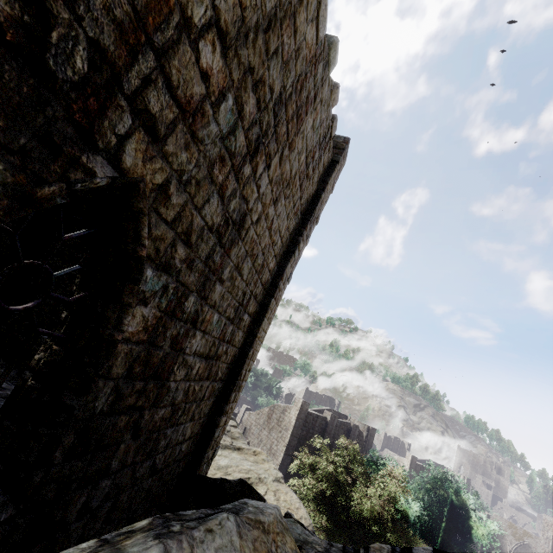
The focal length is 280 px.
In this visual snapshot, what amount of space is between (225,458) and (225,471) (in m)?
0.86

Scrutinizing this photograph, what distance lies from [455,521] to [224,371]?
39496mm

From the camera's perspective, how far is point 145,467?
5.01 metres

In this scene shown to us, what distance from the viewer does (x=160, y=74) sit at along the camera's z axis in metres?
2.46

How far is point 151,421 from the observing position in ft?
15.2

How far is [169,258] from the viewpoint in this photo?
361cm

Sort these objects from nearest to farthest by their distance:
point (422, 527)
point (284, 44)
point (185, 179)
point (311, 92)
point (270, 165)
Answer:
1. point (185, 179)
2. point (284, 44)
3. point (270, 165)
4. point (311, 92)
5. point (422, 527)

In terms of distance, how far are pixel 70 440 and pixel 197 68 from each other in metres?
4.22

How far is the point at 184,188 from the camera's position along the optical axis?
11.1ft

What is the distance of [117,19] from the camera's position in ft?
6.47

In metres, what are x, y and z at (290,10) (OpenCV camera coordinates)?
(0.21, -3.91, 4.07)

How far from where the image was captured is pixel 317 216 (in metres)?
10.5

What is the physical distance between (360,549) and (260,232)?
5361 mm

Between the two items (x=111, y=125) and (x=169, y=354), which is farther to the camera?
(x=169, y=354)

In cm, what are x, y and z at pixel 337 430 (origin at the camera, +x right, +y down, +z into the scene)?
(778, 1970, 3531)

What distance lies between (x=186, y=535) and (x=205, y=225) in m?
3.43

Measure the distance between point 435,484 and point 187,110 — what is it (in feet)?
140

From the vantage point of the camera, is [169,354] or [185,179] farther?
[169,354]

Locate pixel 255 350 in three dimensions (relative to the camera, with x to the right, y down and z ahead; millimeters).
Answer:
(-674, 2350, 8797)

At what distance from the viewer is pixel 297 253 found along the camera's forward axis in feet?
31.6

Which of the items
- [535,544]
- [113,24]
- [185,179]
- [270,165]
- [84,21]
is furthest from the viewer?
[535,544]

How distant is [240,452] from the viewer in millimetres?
11148

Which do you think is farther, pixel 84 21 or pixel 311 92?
pixel 311 92
